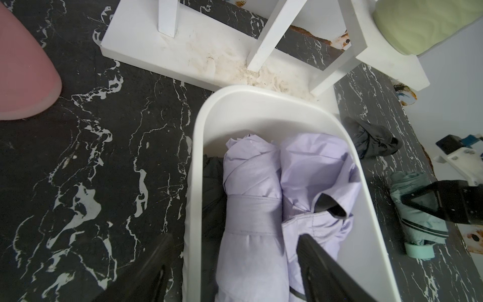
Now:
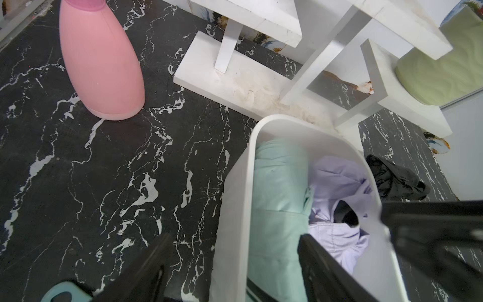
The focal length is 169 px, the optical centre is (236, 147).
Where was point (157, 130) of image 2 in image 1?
[87, 125]
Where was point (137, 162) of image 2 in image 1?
[64, 172]
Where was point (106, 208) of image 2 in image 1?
[24, 242]
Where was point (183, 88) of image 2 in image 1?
[119, 63]
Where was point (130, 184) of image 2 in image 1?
[57, 203]
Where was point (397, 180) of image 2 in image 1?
[373, 140]
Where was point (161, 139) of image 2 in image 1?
[95, 135]
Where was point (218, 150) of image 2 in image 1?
[177, 138]
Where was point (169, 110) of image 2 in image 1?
[102, 95]
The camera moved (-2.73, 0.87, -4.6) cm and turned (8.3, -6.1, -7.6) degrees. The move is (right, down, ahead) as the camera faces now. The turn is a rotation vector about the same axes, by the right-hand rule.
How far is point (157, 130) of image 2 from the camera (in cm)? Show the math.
Same point in image 1: (87, 125)
Lens distortion: small
Without the rotation = (87, 125) rotated by (-8.3, 6.1, 7.6) degrees = (120, 134)
Disparity in x = 120 − 157 = -37 px
Pixels from centre = 120 − 236 = -116 px
Depth = (focal length × move right − pixels from centre × move ahead) / disparity = (169 × (-2.73) − (-116) × (-4.6)) / (-37) = (-461.37 − 533.6) / (-37) = -994.97 / (-37) = 26.9 cm
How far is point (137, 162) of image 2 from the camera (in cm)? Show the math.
Same point in image 1: (64, 172)
Lens distortion: small
Without the rotation = (64, 172) rotated by (-8.3, 6.1, 7.6) degrees = (91, 174)
Disparity in x = 91 − 137 = -46 px
Pixels from centre = 91 − 236 = -145 px
Depth = (focal length × move right − pixels from centre × move ahead) / disparity = (169 × (-2.73) − (-145) × (-4.6)) / (-46) = (-461.37 − 667) / (-46) = -1128.37 / (-46) = 24.5 cm
